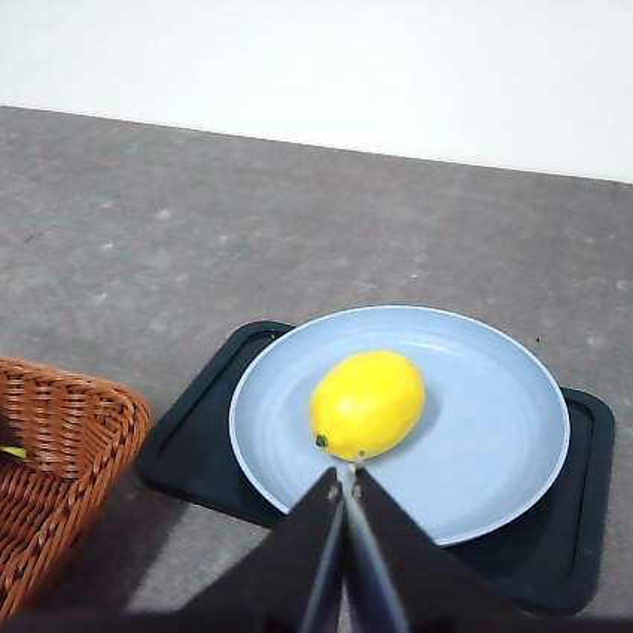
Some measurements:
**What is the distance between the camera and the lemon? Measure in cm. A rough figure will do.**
36 centimeters

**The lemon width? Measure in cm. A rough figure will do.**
7 centimeters

